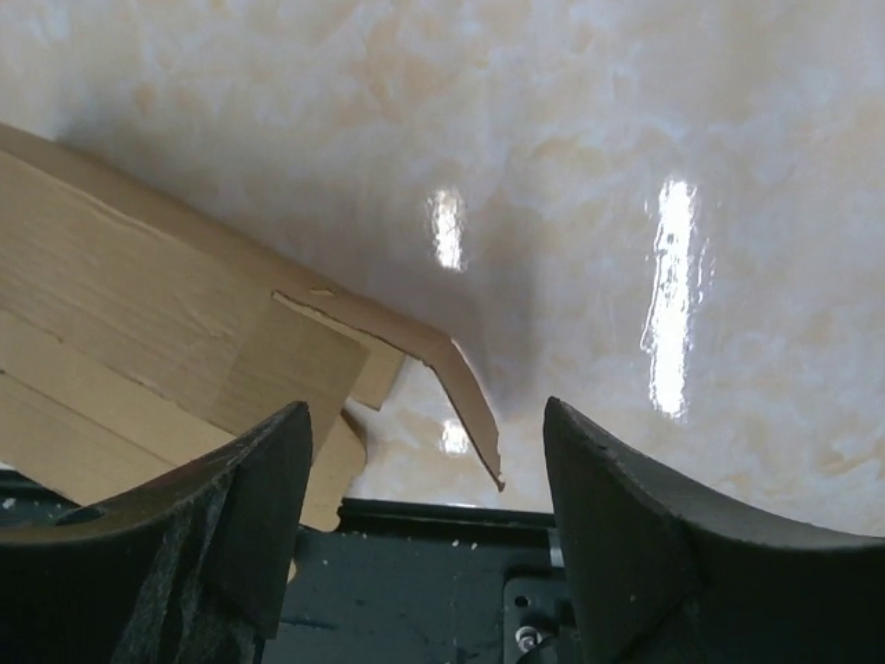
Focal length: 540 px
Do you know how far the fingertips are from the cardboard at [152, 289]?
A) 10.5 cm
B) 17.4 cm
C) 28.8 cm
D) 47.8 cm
A
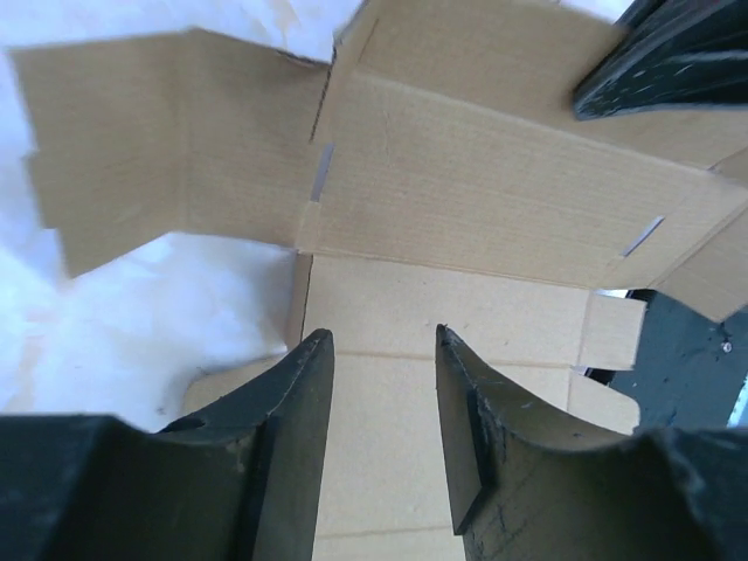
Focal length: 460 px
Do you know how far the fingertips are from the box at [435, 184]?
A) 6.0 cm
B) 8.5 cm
B
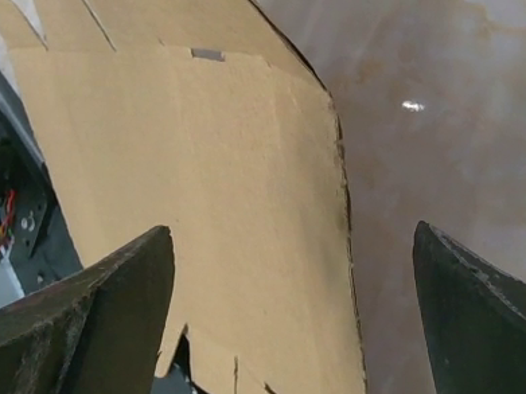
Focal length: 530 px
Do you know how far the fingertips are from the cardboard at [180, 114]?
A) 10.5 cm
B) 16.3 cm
A
